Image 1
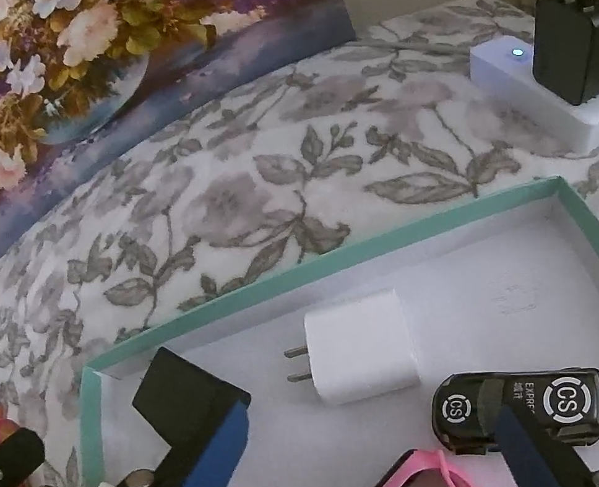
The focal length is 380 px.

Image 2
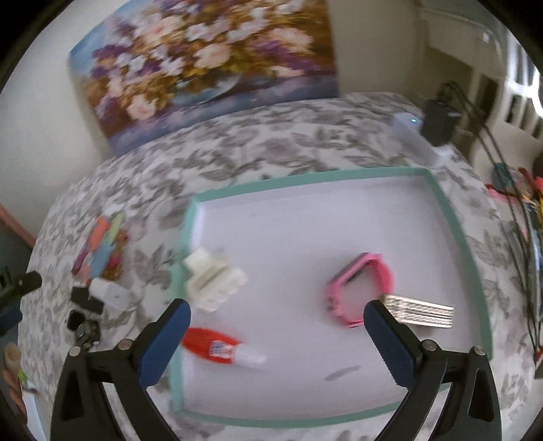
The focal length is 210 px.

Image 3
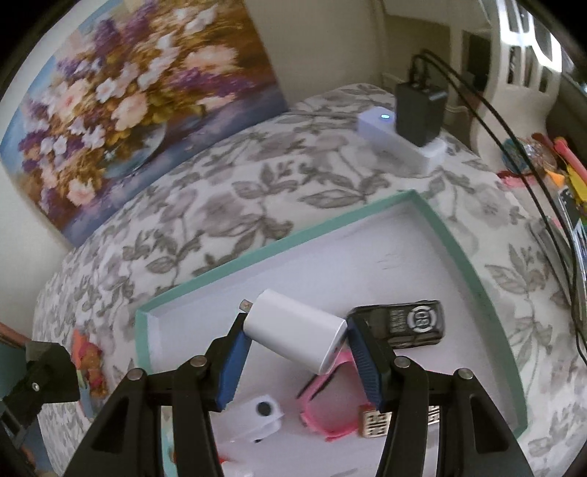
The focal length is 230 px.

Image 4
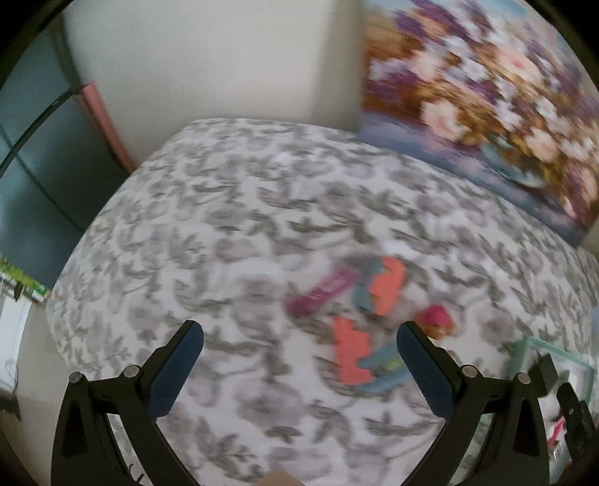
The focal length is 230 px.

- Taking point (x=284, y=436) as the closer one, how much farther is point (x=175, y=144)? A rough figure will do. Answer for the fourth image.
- Looks like 308 mm.
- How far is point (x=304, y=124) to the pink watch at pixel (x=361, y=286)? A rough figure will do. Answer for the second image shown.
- approx 280 mm
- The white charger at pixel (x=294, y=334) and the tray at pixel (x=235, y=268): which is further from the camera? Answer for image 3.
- The tray is further away.
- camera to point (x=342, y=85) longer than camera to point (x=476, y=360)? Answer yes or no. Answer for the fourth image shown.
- yes
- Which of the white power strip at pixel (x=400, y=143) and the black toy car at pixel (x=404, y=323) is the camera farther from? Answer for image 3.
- The white power strip is further away.
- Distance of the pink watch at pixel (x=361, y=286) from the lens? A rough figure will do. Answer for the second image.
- I'd estimate 175 mm.
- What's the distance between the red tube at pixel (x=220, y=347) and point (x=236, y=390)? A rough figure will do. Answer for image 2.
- 46 mm or so.
